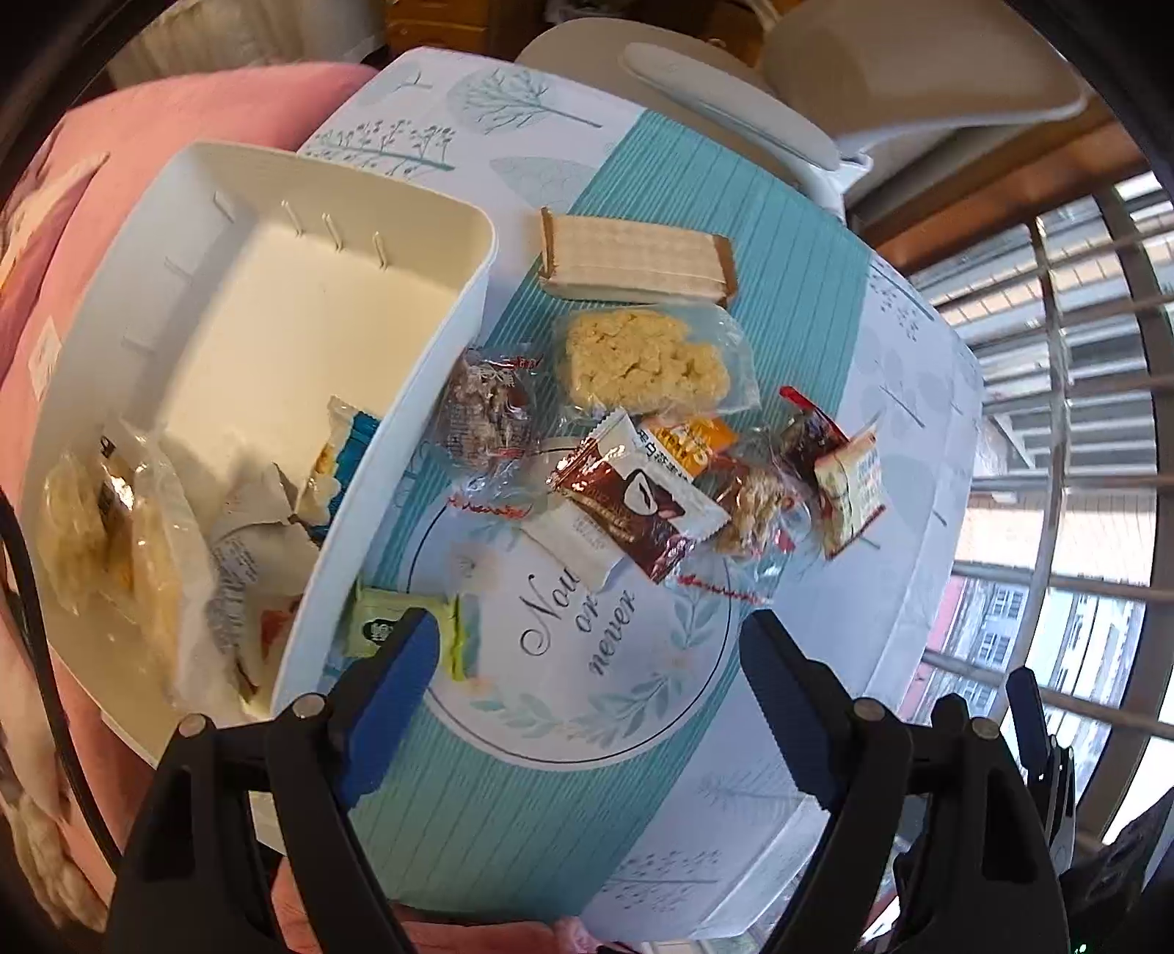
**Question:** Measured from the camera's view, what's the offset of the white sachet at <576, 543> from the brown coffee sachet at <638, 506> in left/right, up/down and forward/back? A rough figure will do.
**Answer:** Left by 31 mm, down by 19 mm, forward by 12 mm.

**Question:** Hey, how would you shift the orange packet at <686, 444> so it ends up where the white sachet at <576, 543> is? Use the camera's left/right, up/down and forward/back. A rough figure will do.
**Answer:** Left by 60 mm, down by 53 mm, back by 12 mm.

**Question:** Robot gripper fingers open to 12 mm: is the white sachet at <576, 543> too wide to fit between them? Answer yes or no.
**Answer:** Yes.

